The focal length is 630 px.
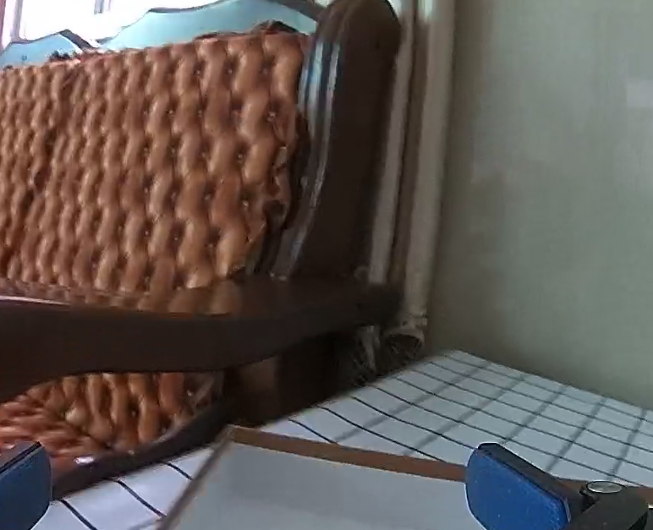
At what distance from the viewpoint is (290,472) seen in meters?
0.341

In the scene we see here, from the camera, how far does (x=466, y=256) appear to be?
29.88 inches

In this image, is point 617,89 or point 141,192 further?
point 141,192

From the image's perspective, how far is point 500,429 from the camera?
0.512 metres

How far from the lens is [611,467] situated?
45.7 cm

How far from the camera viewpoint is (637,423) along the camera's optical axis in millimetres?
552

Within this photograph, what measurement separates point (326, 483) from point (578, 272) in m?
0.457

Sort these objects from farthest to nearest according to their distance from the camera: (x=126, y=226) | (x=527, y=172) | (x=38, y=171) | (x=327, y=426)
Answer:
(x=38, y=171)
(x=126, y=226)
(x=527, y=172)
(x=327, y=426)

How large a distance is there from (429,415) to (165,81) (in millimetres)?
547

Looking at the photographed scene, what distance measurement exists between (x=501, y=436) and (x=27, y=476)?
0.451m

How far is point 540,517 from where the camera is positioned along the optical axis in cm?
10.5

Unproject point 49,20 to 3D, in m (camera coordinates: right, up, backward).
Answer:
(-0.732, 0.674, -1.505)

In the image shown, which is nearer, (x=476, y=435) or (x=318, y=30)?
(x=476, y=435)

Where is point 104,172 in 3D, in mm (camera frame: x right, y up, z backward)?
(-302, 129, -825)

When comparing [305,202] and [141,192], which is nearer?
[305,202]

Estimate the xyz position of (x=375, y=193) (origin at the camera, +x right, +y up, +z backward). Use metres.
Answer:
(0.060, 0.086, -0.754)

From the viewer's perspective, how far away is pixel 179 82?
2.551 feet

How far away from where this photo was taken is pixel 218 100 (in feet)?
2.397

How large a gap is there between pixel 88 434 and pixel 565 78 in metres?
0.718

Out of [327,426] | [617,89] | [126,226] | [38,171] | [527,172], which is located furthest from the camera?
[38,171]

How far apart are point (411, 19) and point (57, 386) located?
657 mm

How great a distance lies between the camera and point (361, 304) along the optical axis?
0.663 meters

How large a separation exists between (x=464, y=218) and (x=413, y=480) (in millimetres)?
473
